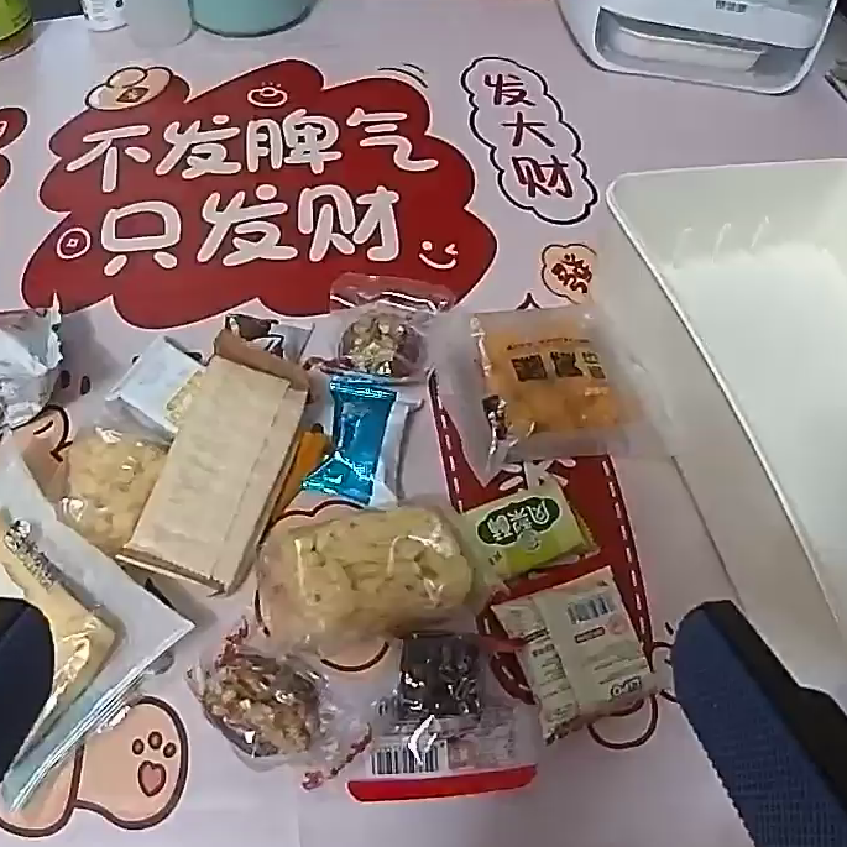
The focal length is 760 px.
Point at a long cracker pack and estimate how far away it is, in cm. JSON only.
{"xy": [218, 479], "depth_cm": 37.5}
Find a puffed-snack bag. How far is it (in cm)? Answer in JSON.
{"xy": [366, 571], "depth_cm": 35.1}
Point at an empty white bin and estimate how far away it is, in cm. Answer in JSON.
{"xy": [842, 398], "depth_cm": 44.8}
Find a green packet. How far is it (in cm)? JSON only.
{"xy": [521, 534], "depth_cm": 37.9}
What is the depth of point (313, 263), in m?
0.501
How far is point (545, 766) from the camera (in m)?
0.328
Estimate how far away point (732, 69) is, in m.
0.632
